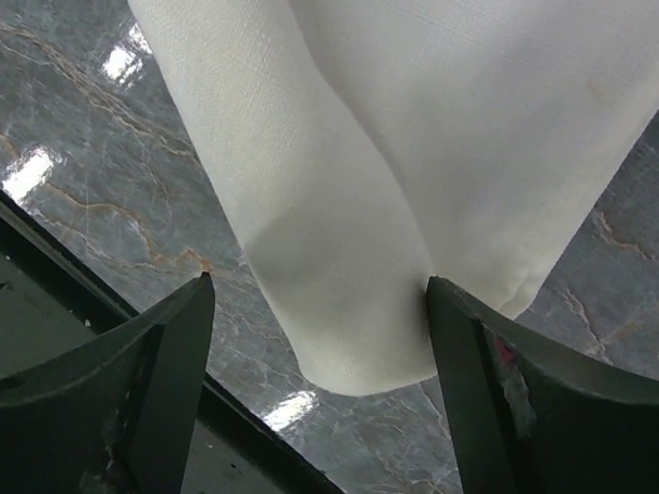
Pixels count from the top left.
Tell me which way, left or right, the TCP should go for the napkin at x=455, y=68.

right

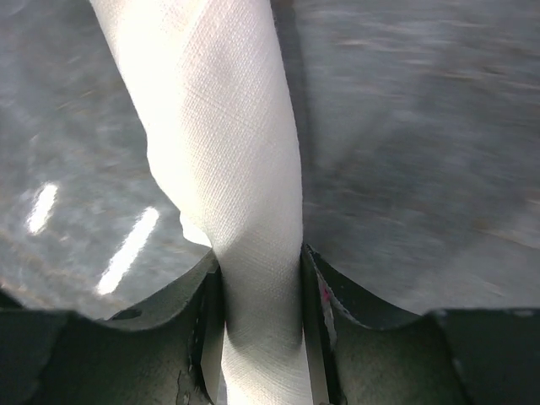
Tell me which way, left or right, the TCP should go for the napkin at x=228, y=143.

left

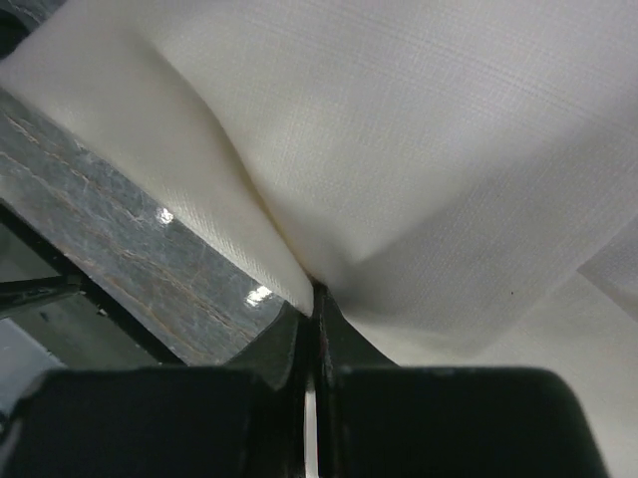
Tell me which way, left or right, the TCP should go for the napkin at x=419, y=150.

right

